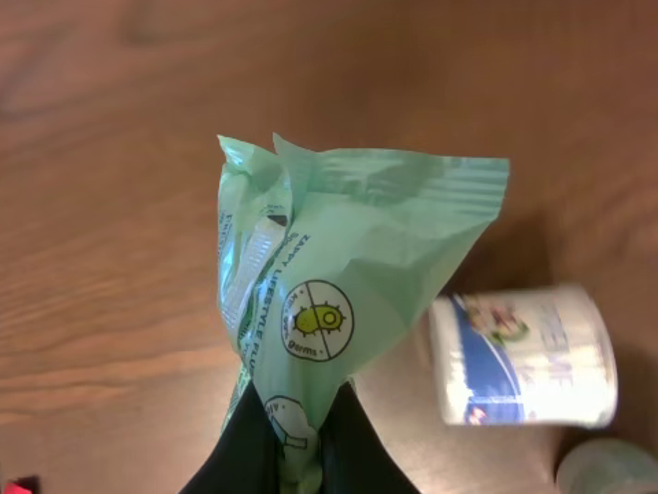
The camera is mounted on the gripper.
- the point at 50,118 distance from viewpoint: 32.7cm
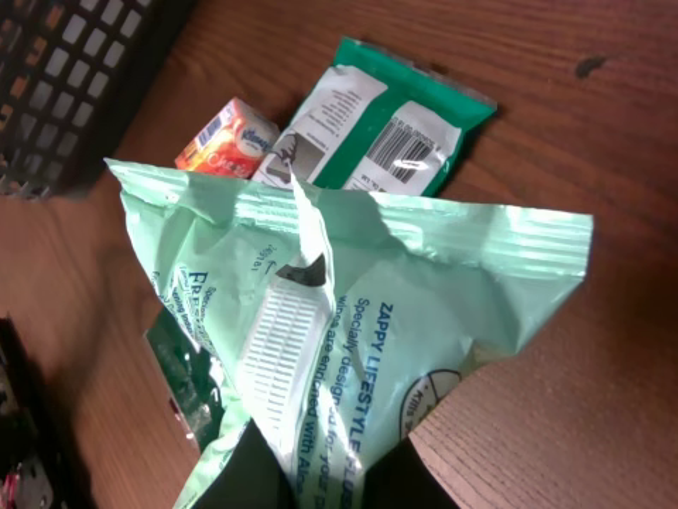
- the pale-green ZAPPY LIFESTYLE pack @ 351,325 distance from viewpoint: 7.8cm
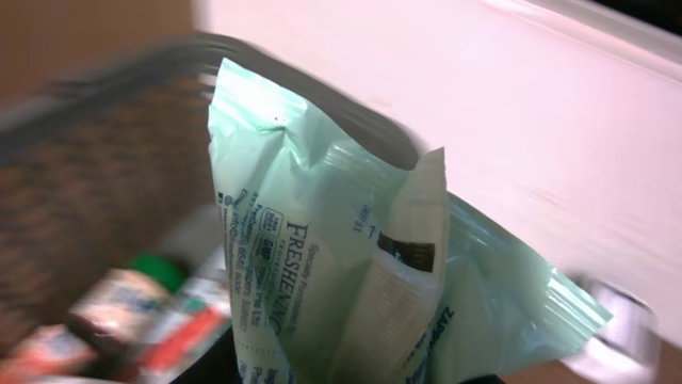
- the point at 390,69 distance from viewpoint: 50.5cm
